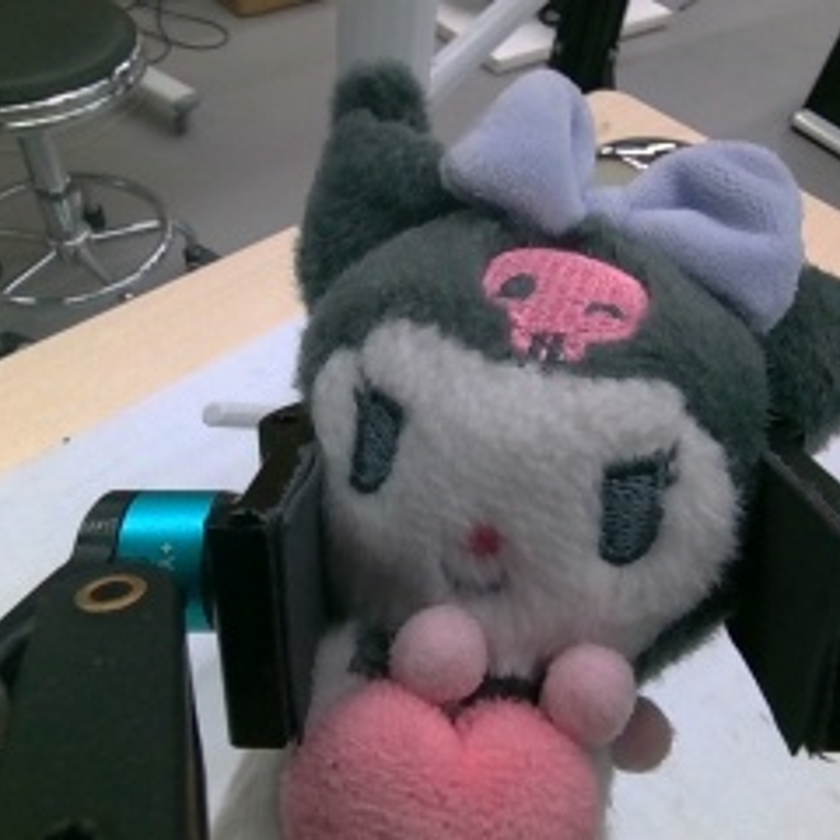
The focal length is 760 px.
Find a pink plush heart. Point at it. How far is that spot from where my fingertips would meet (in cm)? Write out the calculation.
Where the fingertips would meet: pixel (513, 470), depth ≈ 11.4 cm
Pink plush heart: pixel (400, 775), depth ≈ 6.7 cm
Ahead = object depth - fingertip depth = 6.7 - 11.4 = -4.7 cm
Right of the fingertips ≈ -1.4 cm
Down from the fingertips ≈ 2.4 cm
Distance = sqrt(ahead^2 + right^2 + down^2) = sqrt((-4.7)^2 + (-1.4)^2 + 2.4^2) = 5.5 cm
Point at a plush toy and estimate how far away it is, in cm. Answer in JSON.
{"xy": [575, 337], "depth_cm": 7.6}
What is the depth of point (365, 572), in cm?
8.1
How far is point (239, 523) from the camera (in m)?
0.07
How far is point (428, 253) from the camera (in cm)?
8.6
